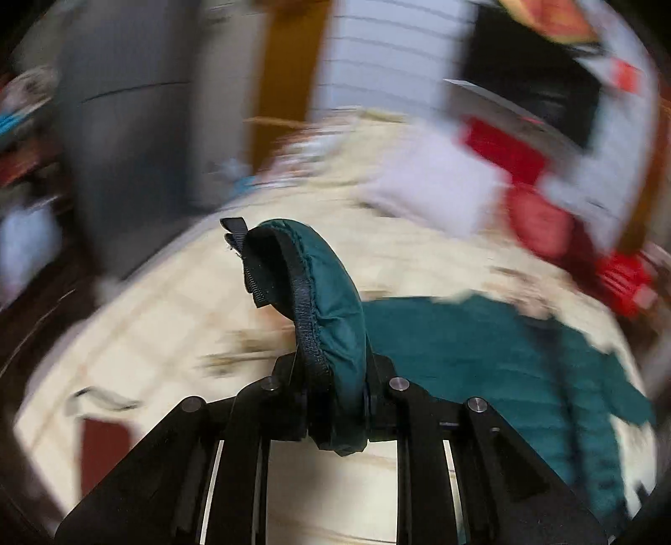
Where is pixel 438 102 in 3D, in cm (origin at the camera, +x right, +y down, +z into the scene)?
(44.6, -72.0, 84.0)

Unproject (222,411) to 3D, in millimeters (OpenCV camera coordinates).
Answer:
(-34, 42, 67)

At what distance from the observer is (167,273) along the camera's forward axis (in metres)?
0.357

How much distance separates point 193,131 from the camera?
1.149 metres

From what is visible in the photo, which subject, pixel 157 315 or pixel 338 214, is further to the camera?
pixel 338 214

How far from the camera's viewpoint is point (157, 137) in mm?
770

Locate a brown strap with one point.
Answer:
[100,452]

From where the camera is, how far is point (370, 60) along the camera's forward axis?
0.801 m

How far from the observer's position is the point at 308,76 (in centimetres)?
88.1

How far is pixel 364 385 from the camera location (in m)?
0.080

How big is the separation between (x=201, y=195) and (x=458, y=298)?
148.5 centimetres

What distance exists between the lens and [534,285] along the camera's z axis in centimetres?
59.8

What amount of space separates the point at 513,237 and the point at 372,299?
907 mm

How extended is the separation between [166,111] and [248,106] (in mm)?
417

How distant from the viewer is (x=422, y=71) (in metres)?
0.777

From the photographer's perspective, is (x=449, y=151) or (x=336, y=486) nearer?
(x=336, y=486)

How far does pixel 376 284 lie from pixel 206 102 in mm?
1336

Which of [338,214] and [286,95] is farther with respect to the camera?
[286,95]
